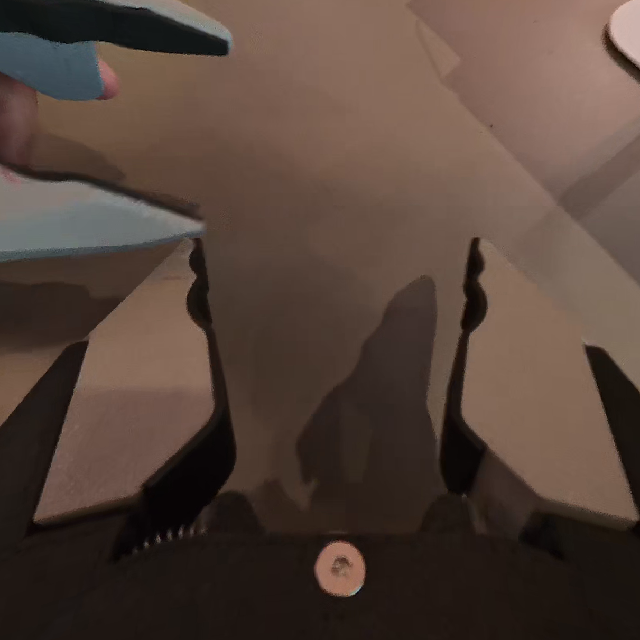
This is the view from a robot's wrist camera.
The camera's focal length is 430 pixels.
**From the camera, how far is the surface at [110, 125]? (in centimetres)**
~21.8 centimetres

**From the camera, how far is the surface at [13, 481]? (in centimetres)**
~6.7 centimetres

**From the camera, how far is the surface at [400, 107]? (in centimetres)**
~20.6 centimetres

